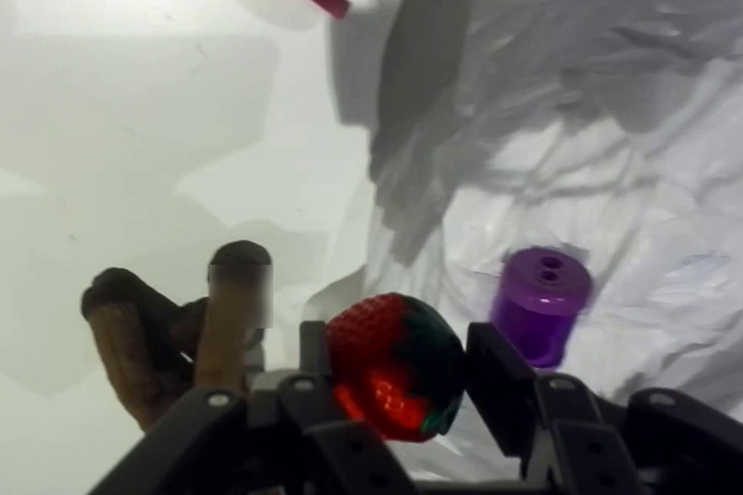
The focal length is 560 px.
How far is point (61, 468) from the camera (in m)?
0.462
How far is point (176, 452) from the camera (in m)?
0.101
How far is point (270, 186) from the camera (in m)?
0.291
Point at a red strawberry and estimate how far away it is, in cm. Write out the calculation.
Location: (384, 376)
Edges: (389, 293), (405, 441)
Size in pixels = sqrt((405 - 389)**2 + (441 - 293)**2) = 149 px
True size ~ 4.4 cm
Depth = focal length * true size / size in pixels = 560 * 4.4 / 149 = 16.5 cm
